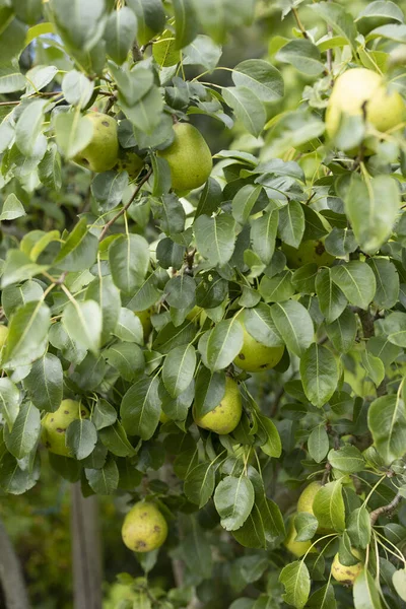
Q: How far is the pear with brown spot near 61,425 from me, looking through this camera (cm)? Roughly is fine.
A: 104
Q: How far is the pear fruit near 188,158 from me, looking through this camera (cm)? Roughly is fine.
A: 91
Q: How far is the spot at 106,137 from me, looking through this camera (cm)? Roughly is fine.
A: 89
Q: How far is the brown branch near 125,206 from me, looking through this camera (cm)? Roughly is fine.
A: 88
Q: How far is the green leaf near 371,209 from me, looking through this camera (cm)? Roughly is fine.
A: 74
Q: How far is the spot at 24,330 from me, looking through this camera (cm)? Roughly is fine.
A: 75
